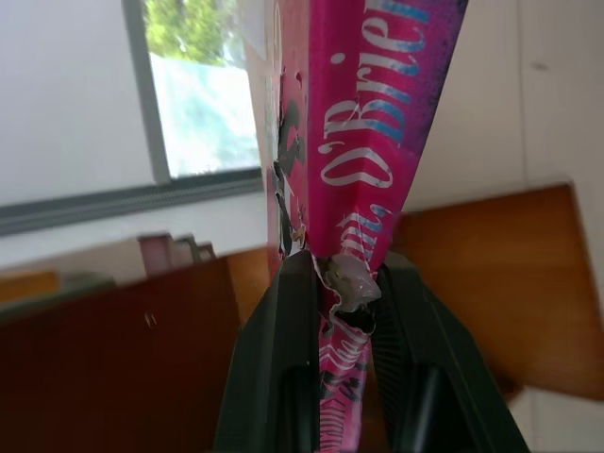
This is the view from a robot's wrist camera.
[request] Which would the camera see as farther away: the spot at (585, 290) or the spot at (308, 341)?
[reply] Looks like the spot at (585, 290).
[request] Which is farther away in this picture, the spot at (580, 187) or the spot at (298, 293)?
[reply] It would be the spot at (580, 187).
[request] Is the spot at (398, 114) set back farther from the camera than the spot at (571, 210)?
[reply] No
